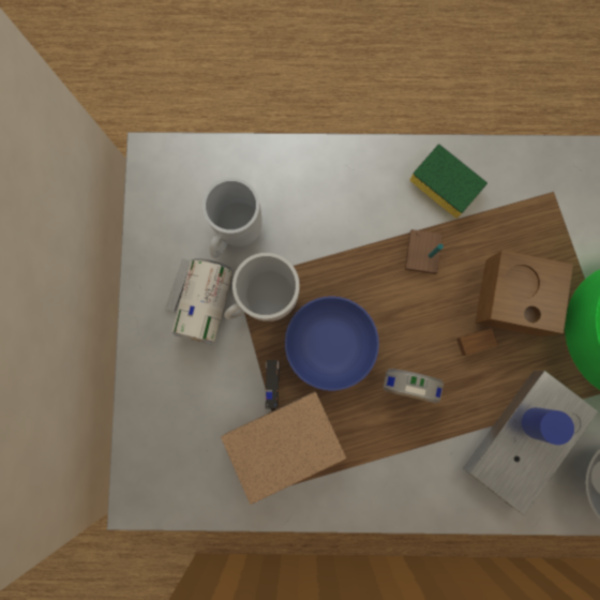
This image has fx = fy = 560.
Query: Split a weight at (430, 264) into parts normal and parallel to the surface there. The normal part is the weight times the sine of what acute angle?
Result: about 90 deg
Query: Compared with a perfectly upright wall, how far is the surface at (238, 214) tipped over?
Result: about 90 deg
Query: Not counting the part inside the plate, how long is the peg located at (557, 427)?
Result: about 2.6in
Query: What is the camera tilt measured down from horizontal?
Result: about 83 deg
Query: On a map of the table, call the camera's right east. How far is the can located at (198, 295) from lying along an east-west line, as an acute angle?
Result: about 77 deg
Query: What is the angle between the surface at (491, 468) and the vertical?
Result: about 90 deg
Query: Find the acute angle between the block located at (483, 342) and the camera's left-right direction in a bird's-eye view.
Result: about 17 deg
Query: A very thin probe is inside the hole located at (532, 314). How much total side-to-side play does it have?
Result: about 1.0in
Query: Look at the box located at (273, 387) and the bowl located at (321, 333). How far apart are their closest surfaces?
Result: about 0.5in
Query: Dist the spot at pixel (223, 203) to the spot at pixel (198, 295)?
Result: about 6.3in
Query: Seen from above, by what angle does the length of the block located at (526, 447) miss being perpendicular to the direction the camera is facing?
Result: about 52 deg
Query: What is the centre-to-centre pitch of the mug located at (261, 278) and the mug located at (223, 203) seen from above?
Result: about 5.0in
